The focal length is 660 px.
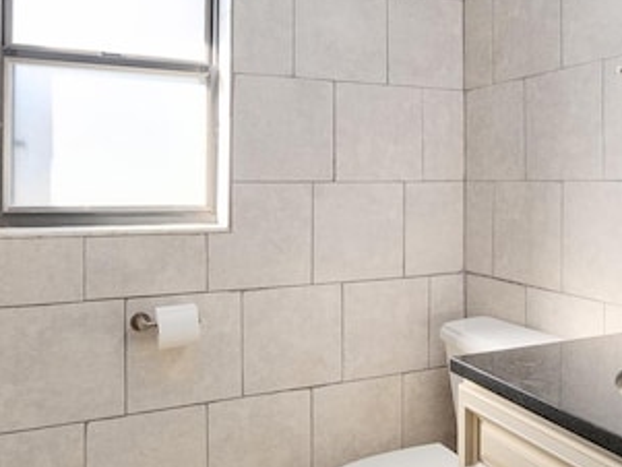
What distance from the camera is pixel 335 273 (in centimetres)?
216

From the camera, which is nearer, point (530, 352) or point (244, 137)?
point (530, 352)

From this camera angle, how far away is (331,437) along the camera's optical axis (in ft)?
7.19

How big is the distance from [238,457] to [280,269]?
1.86ft

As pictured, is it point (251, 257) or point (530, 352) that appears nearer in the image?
point (530, 352)

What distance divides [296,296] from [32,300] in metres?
0.73

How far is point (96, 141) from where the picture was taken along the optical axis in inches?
82.2

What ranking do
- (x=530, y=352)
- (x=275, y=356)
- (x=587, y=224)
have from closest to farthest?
(x=530, y=352) → (x=587, y=224) → (x=275, y=356)

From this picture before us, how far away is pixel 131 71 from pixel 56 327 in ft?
2.57

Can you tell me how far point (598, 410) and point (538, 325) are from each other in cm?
95

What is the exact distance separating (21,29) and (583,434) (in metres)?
1.81

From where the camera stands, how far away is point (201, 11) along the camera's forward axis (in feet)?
7.09

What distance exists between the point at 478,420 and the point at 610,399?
0.33m

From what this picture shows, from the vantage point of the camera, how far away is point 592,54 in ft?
5.58

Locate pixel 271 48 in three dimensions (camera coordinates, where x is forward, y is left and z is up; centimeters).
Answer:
(204, 12, 57)

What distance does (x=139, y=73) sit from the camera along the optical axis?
210 cm

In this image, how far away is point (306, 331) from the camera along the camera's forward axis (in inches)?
84.0

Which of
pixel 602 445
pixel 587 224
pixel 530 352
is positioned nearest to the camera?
pixel 602 445

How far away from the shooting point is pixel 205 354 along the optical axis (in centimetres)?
203

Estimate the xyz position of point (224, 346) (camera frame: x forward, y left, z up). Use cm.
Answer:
(204, 25, -33)

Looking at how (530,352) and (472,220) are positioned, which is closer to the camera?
(530,352)

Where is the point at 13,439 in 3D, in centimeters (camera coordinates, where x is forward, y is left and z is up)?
(188, 76, -52)

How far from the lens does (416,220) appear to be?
2.25 metres
